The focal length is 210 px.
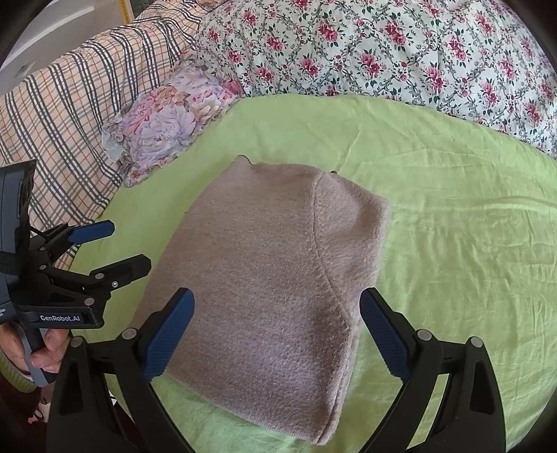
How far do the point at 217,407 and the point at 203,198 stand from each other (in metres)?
0.237

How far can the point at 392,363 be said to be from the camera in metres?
0.065

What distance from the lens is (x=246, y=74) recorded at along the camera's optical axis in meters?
0.485

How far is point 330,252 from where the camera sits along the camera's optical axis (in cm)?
18.3

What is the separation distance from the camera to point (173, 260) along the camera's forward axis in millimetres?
201

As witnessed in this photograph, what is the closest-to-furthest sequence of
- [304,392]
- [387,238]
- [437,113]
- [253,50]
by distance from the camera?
[304,392]
[387,238]
[437,113]
[253,50]

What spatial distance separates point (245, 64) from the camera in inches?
18.00

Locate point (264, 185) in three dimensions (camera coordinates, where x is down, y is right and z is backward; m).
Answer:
(-0.058, -0.015, -0.270)

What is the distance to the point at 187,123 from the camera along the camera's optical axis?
0.511 m

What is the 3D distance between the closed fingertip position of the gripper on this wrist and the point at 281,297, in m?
0.037

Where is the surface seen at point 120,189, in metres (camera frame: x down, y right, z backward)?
(-0.113, -0.421, -0.462)

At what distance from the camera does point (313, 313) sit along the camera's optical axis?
149 mm

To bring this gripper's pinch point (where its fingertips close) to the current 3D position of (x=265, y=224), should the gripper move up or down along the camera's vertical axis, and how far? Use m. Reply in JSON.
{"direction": "up", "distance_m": 0.043}

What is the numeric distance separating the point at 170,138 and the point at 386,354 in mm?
620

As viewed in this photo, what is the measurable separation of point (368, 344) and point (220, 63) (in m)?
0.735

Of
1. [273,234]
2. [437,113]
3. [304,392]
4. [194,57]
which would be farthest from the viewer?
[194,57]

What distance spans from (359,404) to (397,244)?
18.0 centimetres

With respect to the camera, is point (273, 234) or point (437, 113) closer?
point (273, 234)

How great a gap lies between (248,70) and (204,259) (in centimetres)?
54.9

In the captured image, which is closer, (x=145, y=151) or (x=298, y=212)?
(x=298, y=212)

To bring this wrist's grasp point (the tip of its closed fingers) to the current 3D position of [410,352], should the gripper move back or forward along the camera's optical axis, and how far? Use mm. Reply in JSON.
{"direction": "back", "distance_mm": 72}

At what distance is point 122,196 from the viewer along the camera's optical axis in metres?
0.436

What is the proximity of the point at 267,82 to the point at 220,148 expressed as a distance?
24.2cm

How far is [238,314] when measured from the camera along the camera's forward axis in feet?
0.526

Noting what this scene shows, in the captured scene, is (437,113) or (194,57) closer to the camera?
(437,113)

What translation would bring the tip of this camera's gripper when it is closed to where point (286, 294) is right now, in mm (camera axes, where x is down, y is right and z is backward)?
(13, 7, -34)

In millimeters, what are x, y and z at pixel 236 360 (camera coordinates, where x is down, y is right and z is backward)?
(101, -31, -142)
